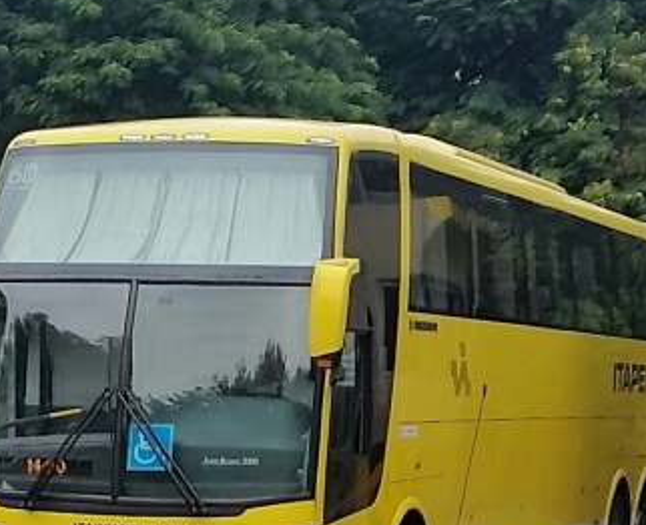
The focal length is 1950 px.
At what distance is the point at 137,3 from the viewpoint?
2772 cm

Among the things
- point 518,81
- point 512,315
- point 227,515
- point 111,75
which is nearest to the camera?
point 227,515

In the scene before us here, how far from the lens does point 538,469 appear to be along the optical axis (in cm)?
1775

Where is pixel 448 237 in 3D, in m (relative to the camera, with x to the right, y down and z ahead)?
(0.96, -0.19, 14.97)

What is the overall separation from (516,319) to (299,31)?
1411 centimetres

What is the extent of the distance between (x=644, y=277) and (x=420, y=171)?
8.11 metres

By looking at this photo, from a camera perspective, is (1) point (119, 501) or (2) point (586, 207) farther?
(2) point (586, 207)

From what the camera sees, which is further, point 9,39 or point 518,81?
point 518,81

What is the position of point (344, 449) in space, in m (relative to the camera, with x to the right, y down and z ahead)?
(0.14, 1.23, 12.73)

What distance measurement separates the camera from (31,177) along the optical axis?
13436 millimetres

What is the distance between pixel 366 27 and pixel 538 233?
58.5 ft

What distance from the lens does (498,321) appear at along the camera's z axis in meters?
16.3

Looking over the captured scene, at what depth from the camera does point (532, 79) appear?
35.5 m

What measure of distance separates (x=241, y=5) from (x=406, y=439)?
16.8 meters

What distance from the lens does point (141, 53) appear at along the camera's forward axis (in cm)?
2671

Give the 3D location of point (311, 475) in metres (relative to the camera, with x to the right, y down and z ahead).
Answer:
(-0.07, 1.36, 12.35)

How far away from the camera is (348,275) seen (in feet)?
39.3

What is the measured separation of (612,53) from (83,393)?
23272mm

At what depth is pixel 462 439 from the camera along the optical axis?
1535cm

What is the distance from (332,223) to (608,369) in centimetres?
800

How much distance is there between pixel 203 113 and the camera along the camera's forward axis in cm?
2721

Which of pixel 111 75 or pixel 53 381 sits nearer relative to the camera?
pixel 53 381

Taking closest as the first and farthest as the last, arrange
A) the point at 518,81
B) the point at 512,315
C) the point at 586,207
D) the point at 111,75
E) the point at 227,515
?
the point at 227,515
the point at 512,315
the point at 586,207
the point at 111,75
the point at 518,81
